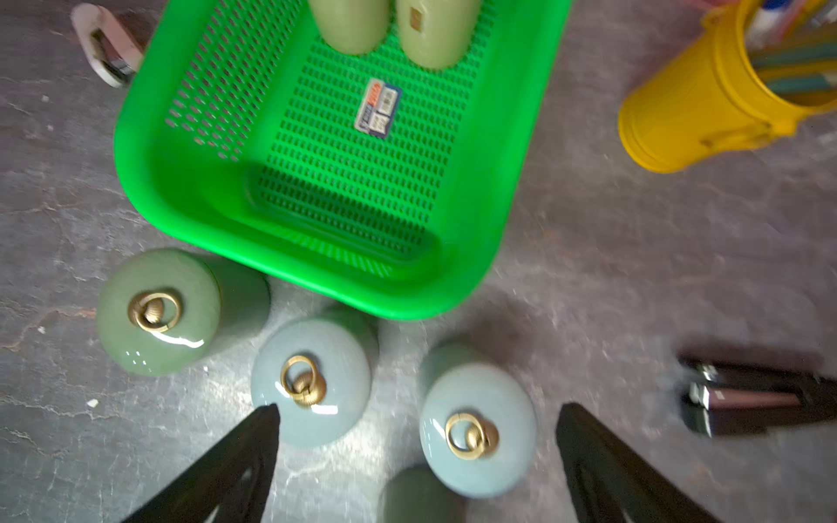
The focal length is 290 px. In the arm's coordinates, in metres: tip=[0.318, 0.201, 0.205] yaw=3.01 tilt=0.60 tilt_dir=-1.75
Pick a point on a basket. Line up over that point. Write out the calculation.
Basket: at (248, 166)
Spot straight below the gripper: (407, 341)
Error right in the picture ≈ -0.160 m
Error up in the picture ≈ 0.158 m
Picture right, in the arm's axes = (cos(yaw), sin(yaw)) = (cos(3.01), sin(3.01)) = (-0.991, 0.131)
Picture up, in the arm's axes = (-sin(yaw), cos(yaw)) = (-0.131, -0.991)
Move = error right × picture right + error up × picture up = -0.160 × (-0.991, 0.131) + 0.158 × (-0.131, -0.991) = (0.138, -0.178) m
New position = tip + move = (0.318, 0.201) + (0.138, -0.178) = (0.456, 0.023) m
Length of the move = √(0.138² + (-0.178)²) = 0.225 m
Lined up to begin with (within 0.02 m)? 0.225 ≥ 0.02, so no
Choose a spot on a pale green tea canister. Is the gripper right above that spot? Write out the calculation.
Pale green tea canister: at (181, 303)
Spot straight below the gripper: (407, 341)
Error right in the picture ≈ -0.153 m
Error up in the picture ≈ 0.033 m
Picture right, in the arm's axes = (cos(yaw), sin(yaw)) = (cos(3.01), sin(3.01)) = (-0.991, 0.131)
Picture up, in the arm's axes = (-sin(yaw), cos(yaw)) = (-0.131, -0.991)
Move = error right × picture right + error up × picture up = -0.153 × (-0.991, 0.131) + 0.033 × (-0.131, -0.991) = (0.147, -0.053) m
New position = tip + move = (0.318, 0.201) + (0.147, -0.053) = (0.465, 0.148) m
Length of the move = √(0.147² + (-0.053)²) = 0.156 m
Lined up (within 0.02 m)? 0.156 ≥ 0.02, so no
